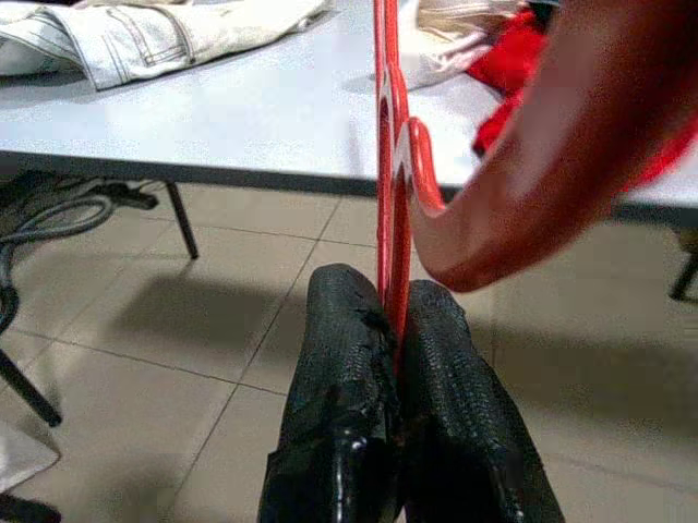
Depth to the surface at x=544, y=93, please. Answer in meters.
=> 0.062 meters
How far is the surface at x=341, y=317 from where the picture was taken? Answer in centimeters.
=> 7.0 centimeters
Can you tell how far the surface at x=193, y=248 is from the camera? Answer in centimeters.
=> 130.7 centimeters
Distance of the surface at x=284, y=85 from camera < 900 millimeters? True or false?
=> True
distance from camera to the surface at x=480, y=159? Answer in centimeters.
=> 27.2 centimeters
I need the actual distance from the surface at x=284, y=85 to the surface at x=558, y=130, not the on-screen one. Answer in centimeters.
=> 39.3 centimeters
